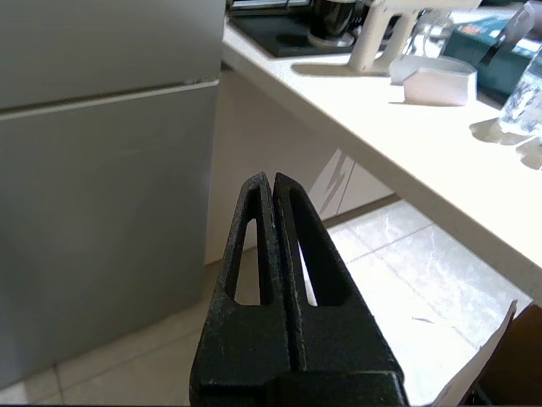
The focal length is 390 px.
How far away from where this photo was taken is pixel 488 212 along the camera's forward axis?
49.8cm

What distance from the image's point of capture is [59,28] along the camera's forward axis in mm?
574

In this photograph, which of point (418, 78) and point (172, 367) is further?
point (172, 367)

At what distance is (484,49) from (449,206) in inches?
18.86

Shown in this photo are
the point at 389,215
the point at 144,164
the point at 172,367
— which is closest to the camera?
the point at 144,164

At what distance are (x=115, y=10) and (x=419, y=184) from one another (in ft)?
1.74

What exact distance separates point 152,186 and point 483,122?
2.164ft

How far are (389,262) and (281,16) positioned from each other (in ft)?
3.44

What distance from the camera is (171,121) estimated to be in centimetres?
80.1

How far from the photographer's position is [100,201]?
2.669ft

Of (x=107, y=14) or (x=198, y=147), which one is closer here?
(x=107, y=14)

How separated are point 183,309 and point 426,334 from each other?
33.07 inches

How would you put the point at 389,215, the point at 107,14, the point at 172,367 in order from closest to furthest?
the point at 107,14 → the point at 172,367 → the point at 389,215

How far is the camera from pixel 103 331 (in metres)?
1.09

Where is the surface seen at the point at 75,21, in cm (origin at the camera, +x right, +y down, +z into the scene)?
(-30.4, -28.3, 58.1)

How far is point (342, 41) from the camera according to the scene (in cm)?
87.9

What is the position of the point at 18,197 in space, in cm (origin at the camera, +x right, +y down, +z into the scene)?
(-47.5, -1.2, 69.9)

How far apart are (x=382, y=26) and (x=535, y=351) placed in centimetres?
90.9

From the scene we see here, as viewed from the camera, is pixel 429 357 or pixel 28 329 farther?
pixel 429 357

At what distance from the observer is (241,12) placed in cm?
95.3

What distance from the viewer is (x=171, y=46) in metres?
0.70

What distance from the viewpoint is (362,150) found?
0.59 meters

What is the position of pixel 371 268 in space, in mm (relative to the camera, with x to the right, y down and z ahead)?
(391, 253, 1582)
